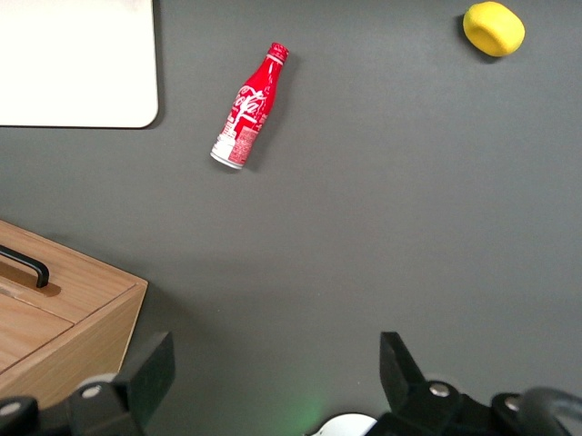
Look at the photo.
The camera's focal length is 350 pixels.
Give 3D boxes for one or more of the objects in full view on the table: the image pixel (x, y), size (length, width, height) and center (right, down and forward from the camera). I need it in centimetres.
1. red bottle: [253, 104], [18.2, 5.0, 5.1], [-5.3, -16.3, 51.8] cm

